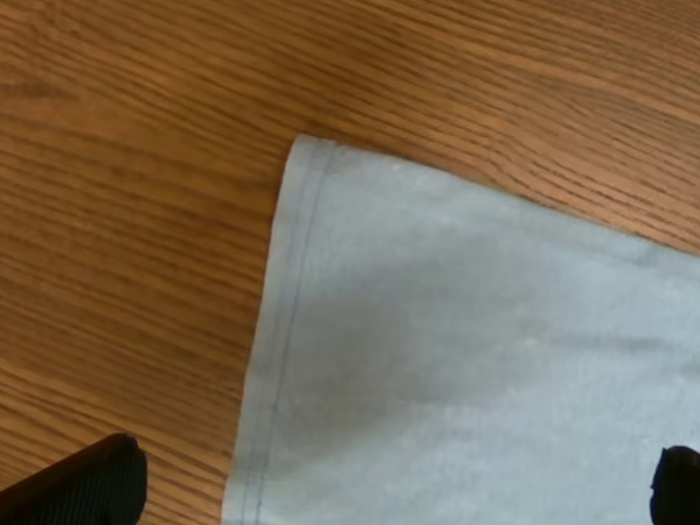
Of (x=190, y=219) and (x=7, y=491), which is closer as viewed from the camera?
(x=7, y=491)

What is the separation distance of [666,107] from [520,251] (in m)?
0.084

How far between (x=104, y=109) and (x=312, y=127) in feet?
0.293

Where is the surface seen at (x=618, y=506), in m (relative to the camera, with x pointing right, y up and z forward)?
(0.118, -0.107, 0.220)

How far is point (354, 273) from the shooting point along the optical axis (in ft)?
0.752

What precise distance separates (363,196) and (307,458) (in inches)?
4.63

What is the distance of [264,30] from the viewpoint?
0.228 metres

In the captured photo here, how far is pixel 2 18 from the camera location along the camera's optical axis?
24.1 cm

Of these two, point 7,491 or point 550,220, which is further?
point 550,220

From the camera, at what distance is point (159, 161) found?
236mm

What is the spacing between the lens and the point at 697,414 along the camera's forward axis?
214 mm

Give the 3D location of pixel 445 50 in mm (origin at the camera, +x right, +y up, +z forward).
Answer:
(40, 88, 219)

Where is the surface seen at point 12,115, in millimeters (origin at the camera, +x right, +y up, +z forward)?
(-143, 63, 243)

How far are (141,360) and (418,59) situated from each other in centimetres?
17.6

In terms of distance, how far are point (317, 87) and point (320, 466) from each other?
0.163 metres

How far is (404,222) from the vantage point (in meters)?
0.225

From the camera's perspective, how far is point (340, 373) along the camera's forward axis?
232 millimetres

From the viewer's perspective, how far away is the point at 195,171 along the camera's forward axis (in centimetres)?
23.5

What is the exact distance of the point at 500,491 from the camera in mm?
226

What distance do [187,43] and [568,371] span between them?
0.212 metres
